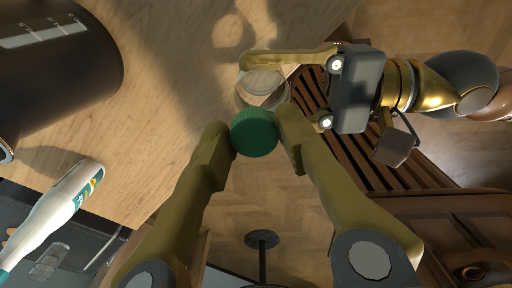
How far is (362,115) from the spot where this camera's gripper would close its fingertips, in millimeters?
141

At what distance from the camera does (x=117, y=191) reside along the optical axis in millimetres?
503

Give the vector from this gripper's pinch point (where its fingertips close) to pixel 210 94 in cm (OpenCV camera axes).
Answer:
(-7.9, -7.9, 22.6)

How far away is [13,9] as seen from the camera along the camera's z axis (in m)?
0.213

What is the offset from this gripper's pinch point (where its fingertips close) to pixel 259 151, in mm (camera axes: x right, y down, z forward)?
(3, 13, -2)

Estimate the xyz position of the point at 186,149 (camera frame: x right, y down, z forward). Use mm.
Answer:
(-146, 12, 431)

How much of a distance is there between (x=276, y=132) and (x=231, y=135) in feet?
0.090

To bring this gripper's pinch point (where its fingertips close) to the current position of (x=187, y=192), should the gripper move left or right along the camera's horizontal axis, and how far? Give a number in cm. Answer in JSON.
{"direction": "left", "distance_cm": 3.0}

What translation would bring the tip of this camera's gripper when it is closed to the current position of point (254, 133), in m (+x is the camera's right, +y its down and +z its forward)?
(0.000, 0.002, -0.011)

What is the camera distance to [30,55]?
0.673 ft

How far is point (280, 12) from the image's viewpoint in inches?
11.49

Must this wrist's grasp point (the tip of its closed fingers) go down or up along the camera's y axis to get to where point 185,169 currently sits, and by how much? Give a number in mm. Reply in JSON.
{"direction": "down", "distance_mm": 21}

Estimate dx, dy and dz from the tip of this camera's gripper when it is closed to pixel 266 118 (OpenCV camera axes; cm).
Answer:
(0.7, -0.7, -1.5)

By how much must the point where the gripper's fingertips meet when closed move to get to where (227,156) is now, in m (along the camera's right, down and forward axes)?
(-0.016, 0.016, -0.011)

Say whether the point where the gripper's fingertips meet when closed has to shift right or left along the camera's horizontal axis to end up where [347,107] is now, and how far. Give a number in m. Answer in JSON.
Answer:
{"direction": "right", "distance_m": 0.095}

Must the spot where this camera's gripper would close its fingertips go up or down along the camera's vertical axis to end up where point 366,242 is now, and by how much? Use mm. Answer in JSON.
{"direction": "down", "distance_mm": 34}

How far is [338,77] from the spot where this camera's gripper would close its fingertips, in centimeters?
13.3

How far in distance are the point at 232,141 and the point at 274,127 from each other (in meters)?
0.028

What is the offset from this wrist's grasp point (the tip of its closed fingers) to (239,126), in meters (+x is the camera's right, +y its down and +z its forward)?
(-0.009, -0.002, -0.014)

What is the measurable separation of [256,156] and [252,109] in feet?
0.101
